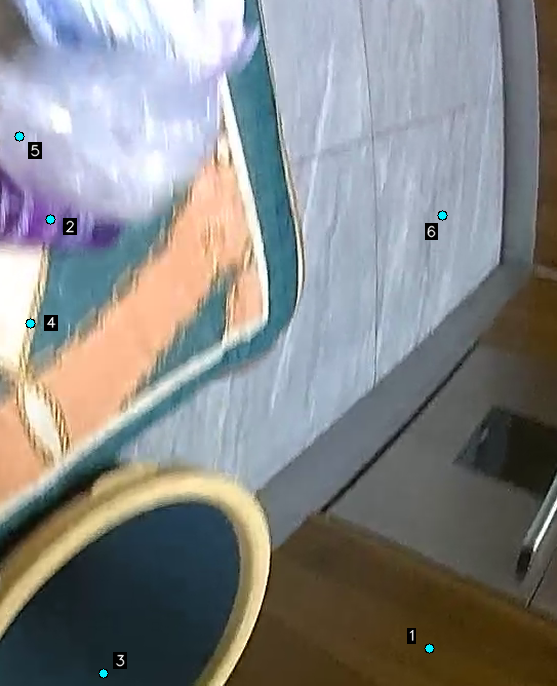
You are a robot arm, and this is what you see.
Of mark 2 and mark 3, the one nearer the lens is mark 2.
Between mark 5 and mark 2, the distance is 5.2 centimeters.
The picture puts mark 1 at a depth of 64.5 centimeters.
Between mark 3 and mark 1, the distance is 38.5 centimeters.
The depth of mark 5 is 17.9 centimeters.
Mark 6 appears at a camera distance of 126.0 centimeters.
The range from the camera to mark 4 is 26.2 centimeters.
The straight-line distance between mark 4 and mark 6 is 112.5 centimeters.
